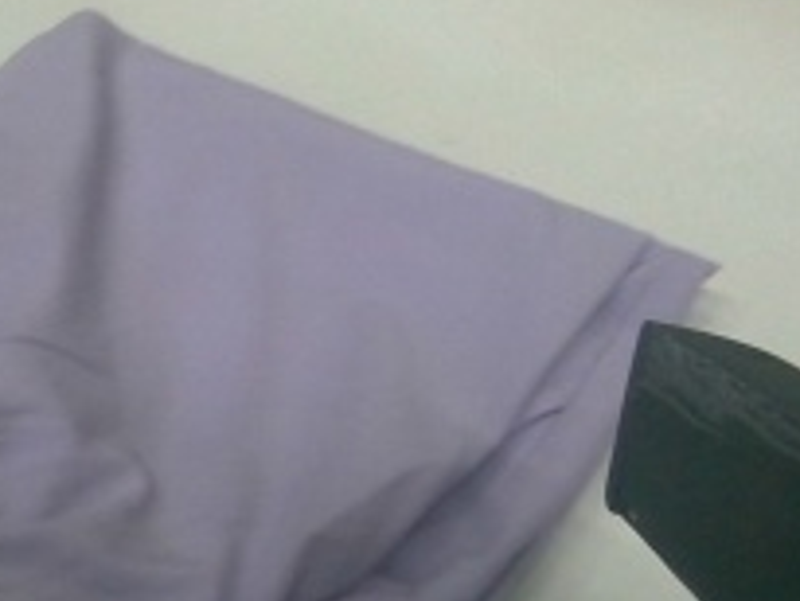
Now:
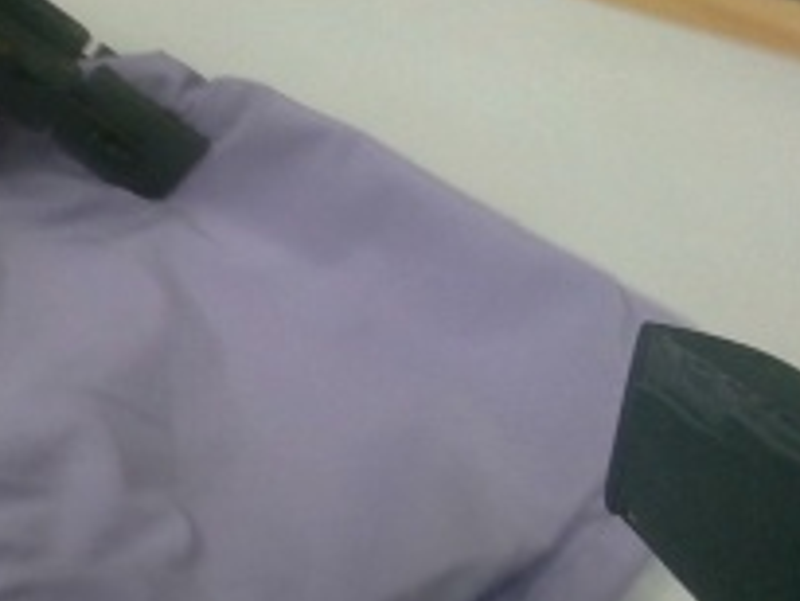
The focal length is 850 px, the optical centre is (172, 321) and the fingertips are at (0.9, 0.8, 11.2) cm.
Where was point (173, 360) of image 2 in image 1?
[108, 307]
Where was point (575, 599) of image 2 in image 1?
[529, 498]
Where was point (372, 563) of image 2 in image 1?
[325, 484]
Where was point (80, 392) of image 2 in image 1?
[20, 347]
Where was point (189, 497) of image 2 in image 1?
[141, 445]
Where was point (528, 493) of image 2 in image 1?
[477, 400]
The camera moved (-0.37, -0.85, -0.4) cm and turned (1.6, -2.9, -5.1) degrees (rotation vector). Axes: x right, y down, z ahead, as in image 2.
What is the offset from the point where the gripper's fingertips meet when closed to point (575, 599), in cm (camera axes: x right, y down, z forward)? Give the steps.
In image 1: (529, 498)
Lens distortion: small
Without the rotation = (529, 498) rotated by (-1.6, 2.9, 5.1) degrees = (564, 561)
Disparity in y = 561 - 599 = -38 px
Pixels from centre = 561 - 321 = 240 px
Depth = (focal length · move down - pixels from centre · move ahead) / disparity = (850 · (-0.85) - 240 · (-0.4)) / (-38) = (-722.5 - (-96)) / (-38) = -626.5 / (-38) = 16.5 cm
Right of the camera = (x - centre x) · depth / focal length = (575 - 172) · 16.5 / 850 = 7.8 cm
Down from the camera = (y - centre y) · depth / focal length = (599 - 321) · 16.5 / 850 = 5.4 cm
From the fingertips = (right, down, depth) - fingertips = (7.8, 5.4, 16.5) - (0.9, 0.8, 11.2) = (6.9, 4.6, 5.3) cm
Between the fingers? no
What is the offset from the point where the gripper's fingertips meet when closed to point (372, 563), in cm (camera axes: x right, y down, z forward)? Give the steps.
In image 1: (325, 484)
Lens distortion: small
Without the rotation = (325, 484) rotated by (-1.6, 2.9, 5.1) degrees = (354, 526)
Disparity in y = 526 - 563 = -37 px
Pixels from centre = 526 - 321 = 205 px
Depth = (focal length · move down - pixels from centre · move ahead) / disparity = (850 · (-0.85) - 205 · (-0.4)) / (-37) = (-722.5 - (-82)) / (-37) = -640.5 / (-37) = 17.3 cm
Right of the camera = (x - centre x) · depth / focal length = (372 - 172) · 17.3 / 850 = 4.1 cm
Down from the camera = (y - centre y) · depth / focal length = (563 - 321) · 17.3 / 850 = 4.9 cm
From the fingertips = (right, down, depth) - fingertips = (4.1, 4.9, 17.3) - (0.9, 0.8, 11.2) = (3.2, 4.1, 6.1) cm
Between the fingers? no
